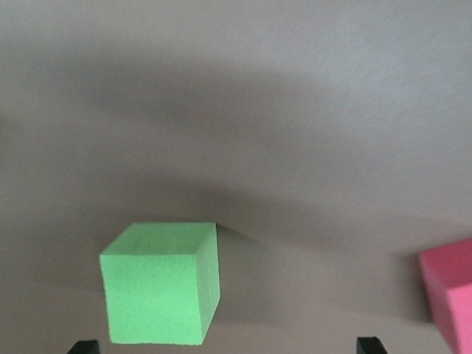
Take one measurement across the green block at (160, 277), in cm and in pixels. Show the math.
True size ≈ 8.1 cm
Endpoints: (160, 223), (160, 344)
Size in the image = 344 - 223 = 121 px
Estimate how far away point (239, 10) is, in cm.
27.1
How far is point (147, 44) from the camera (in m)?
0.28
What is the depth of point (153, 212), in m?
0.31
